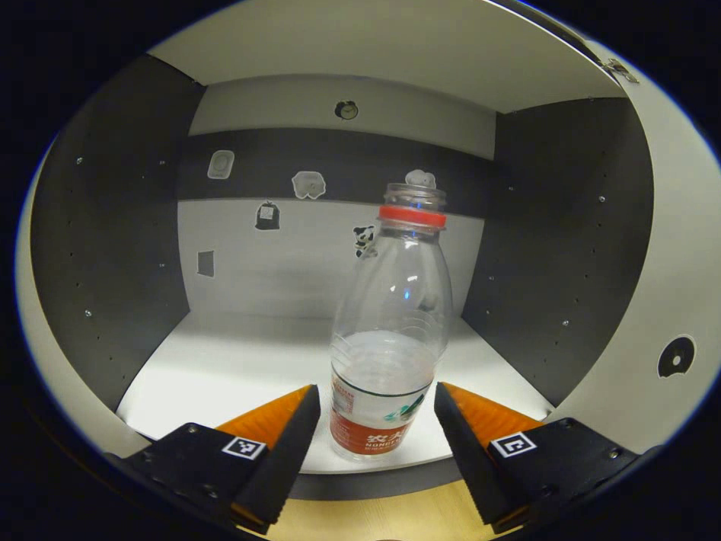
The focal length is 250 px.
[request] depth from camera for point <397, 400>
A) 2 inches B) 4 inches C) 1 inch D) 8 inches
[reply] B) 4 inches
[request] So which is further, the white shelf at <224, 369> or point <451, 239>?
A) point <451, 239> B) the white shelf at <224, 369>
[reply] A) point <451, 239>
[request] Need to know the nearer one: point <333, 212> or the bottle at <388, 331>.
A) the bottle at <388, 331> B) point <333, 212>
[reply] A) the bottle at <388, 331>
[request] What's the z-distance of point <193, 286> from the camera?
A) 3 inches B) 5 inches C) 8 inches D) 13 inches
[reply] D) 13 inches
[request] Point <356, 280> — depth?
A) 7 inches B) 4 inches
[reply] B) 4 inches
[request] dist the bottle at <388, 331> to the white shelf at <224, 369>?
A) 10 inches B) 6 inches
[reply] A) 10 inches
